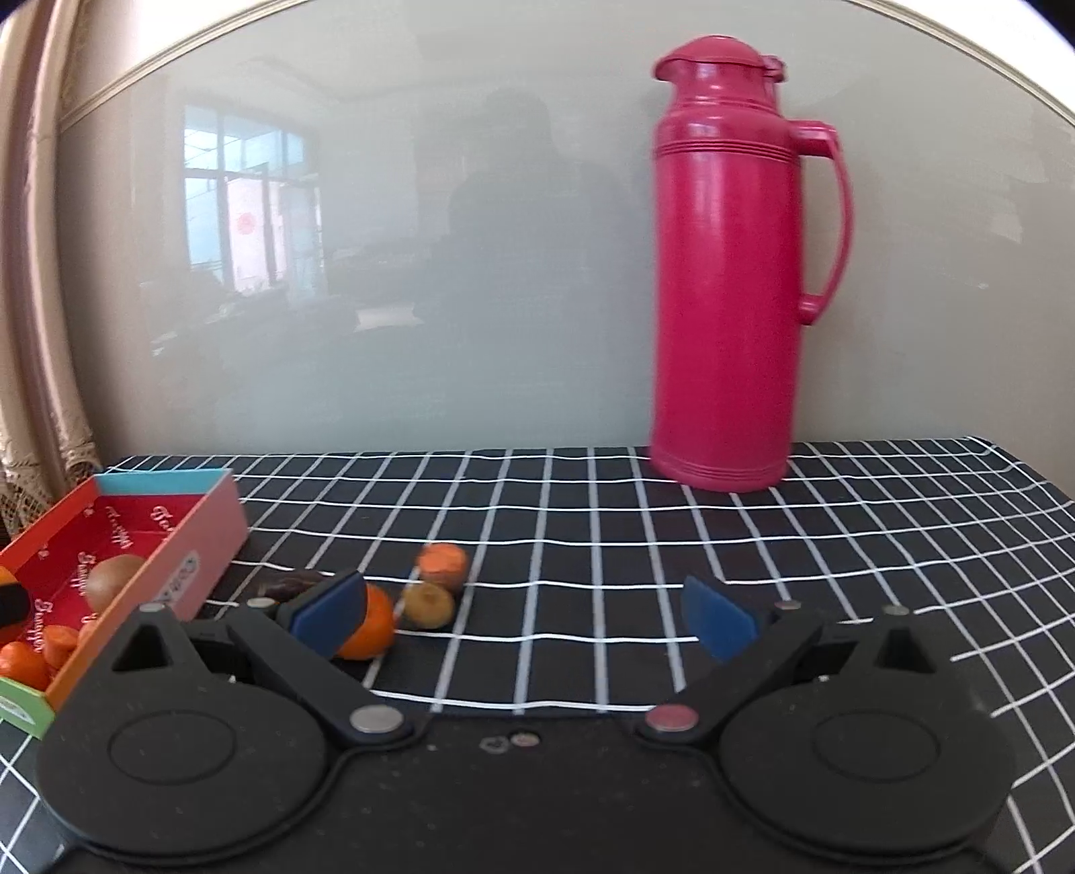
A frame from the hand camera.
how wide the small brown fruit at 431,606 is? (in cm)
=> 2.9 cm wide.
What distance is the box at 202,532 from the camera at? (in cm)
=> Its depth is about 28.2 cm.
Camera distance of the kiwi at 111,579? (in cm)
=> 22.2 cm.
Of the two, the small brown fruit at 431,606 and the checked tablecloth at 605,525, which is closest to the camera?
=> I'd say the small brown fruit.
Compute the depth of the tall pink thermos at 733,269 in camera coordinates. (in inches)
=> Roughly 13.2 in.
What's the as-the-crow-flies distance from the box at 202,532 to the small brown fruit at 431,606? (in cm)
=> Best guess: 17.0 cm.
